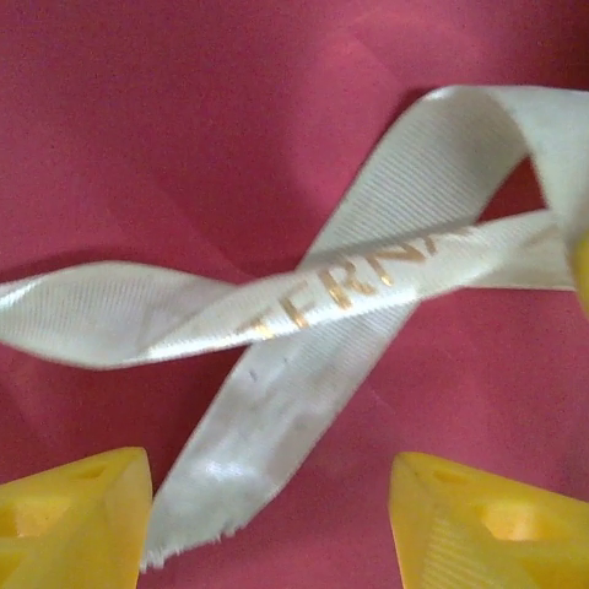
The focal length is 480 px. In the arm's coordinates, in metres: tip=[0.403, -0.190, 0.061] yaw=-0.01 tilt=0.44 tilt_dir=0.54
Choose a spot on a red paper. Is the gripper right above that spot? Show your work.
Red paper: pixel (128, 111)
Where the gripper would land: (218, 398)
Gap right in the image ≈ -0.019 m
Gap up in the image ≈ 0.071 m
Image right, in the arm's axes = (cos(yaw), sin(yaw)) = (cos(-0.01), sin(-0.01)) = (1.000, -0.010)
Image up, in the arm's axes = (-sin(yaw), cos(yaw)) = (0.010, 1.000)
Move = gap right * image right + gap up * image up = -0.019 * (1.000, -0.010) + 0.071 * (0.010, 1.000) = (-0.018, 0.071) m
Goal = tip + move = (0.403, -0.190) + (-0.018, 0.071) = (0.385, -0.119) m
Length of the move = sqrt((-0.018)^2 + 0.071^2) = 0.073 m
Lined up (within 0.02 m)? 0.073 >= 0.02, so no
